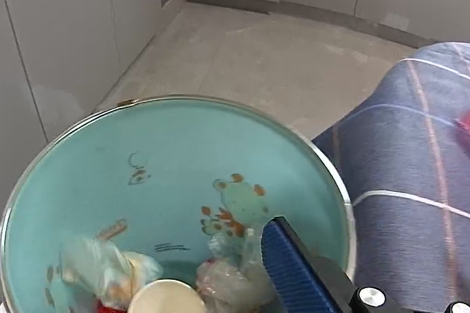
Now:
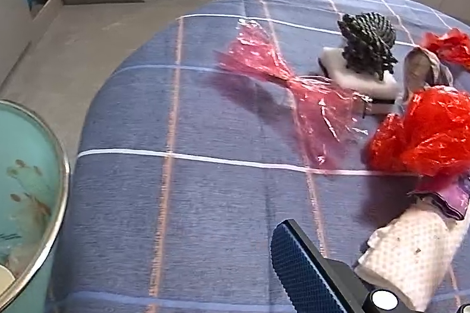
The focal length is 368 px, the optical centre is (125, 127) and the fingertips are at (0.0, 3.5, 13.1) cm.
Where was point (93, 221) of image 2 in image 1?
[401, 268]
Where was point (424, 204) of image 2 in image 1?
out of view
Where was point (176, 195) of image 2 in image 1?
[457, 248]
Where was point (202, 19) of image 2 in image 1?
[426, 66]
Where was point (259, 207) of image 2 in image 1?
out of view
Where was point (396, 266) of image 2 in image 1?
out of view
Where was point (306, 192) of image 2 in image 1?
out of view
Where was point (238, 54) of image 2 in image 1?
out of view
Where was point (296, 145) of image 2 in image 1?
out of view
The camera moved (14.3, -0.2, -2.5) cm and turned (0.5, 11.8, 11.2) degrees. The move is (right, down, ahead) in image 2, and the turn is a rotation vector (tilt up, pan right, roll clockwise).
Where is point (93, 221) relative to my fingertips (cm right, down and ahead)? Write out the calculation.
Match in image 1: (401, 268)
Lens distortion: too large to triangulate
Depth ~ 19.4 cm
Right of the camera = (x - centre x) * depth / focal length = (93 - 125) * 19.4 / 368 = -1.7 cm
Down from the camera = (y - centre y) * depth / focal length = (221 - 127) * 19.4 / 368 = 5.0 cm
From the fingertips = (right, down, depth) - fingertips = (-1.7, 5.0, 19.4) - (0.0, 3.5, 13.1) = (-1.7, 1.5, 6.3) cm
If I closed now, would that point be between the fingertips? no
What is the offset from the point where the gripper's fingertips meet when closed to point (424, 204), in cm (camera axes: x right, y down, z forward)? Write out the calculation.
Match in image 1: out of view, so can't triangulate
Depth ~ 15.9 cm
Right of the camera ~ 17.6 cm
Down from the camera ~ 4.6 cm
From the fingertips = (right, down, depth) - fingertips = (17.6, 4.6, 15.9) - (0.0, 3.5, 13.1) = (17.6, 1.1, 2.8) cm
If I closed now, would that point be between the fingertips? no
